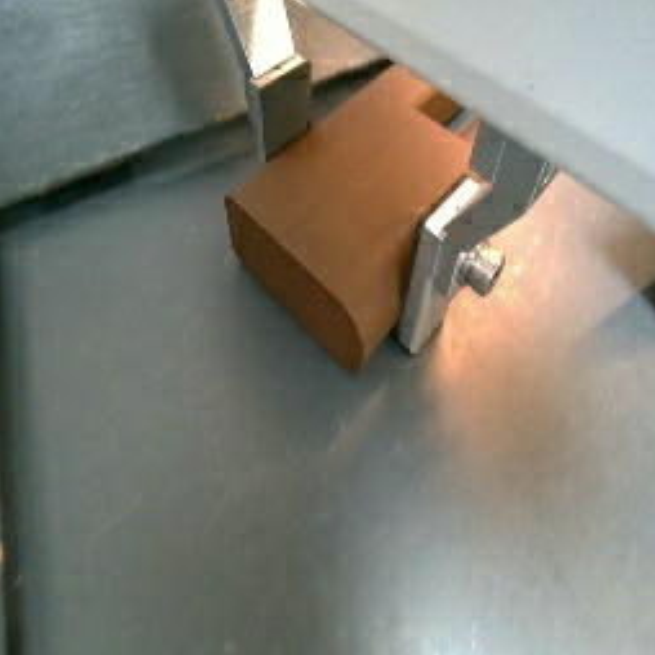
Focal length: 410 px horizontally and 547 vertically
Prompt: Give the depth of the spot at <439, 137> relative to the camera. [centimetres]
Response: 15.9cm

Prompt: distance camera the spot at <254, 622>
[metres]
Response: 0.097m

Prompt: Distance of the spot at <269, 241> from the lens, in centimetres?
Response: 13.5cm

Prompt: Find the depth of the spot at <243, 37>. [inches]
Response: 5.4in

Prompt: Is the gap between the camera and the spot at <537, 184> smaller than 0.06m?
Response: no

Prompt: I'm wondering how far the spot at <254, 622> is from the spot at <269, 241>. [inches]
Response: 3.3in

